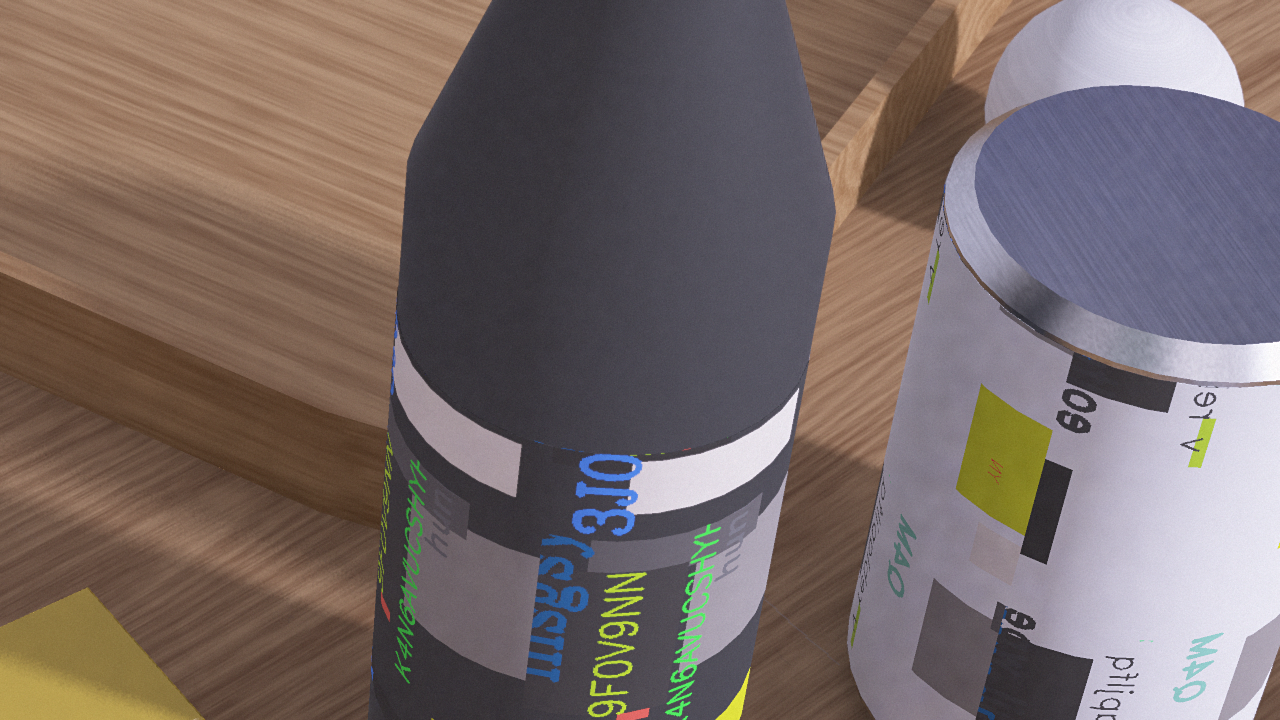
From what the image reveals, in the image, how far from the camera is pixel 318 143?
0.64 meters

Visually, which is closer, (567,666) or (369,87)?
(567,666)

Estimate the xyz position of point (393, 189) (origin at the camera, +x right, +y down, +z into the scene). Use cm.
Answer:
(-5.2, -3.6, 62.6)

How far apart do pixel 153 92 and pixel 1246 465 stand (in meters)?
0.28

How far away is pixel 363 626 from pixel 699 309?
163 millimetres

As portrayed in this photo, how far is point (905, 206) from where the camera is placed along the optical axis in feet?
2.12

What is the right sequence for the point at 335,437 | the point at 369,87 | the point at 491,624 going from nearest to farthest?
the point at 491,624, the point at 335,437, the point at 369,87

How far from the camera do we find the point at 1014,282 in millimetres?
454

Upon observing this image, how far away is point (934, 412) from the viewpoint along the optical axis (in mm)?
481

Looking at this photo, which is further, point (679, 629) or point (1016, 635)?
point (1016, 635)

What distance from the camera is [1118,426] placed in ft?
1.49

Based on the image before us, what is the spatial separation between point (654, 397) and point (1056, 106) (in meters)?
0.12

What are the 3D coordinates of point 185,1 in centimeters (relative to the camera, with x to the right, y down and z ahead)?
(-10.2, -8.1, 66.9)

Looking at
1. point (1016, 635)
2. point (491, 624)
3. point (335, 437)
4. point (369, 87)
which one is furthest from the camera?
point (369, 87)

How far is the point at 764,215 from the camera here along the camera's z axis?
0.39 meters

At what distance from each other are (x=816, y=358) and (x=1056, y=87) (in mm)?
75

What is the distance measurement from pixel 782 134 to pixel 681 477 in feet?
0.17

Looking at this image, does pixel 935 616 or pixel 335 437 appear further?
pixel 335 437

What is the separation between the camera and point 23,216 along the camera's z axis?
0.61 m

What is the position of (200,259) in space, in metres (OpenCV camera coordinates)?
(-0.089, -0.020, 0.602)

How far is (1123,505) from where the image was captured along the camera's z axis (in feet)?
1.52

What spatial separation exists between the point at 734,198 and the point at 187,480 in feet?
0.66

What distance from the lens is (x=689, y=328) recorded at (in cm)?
39.3
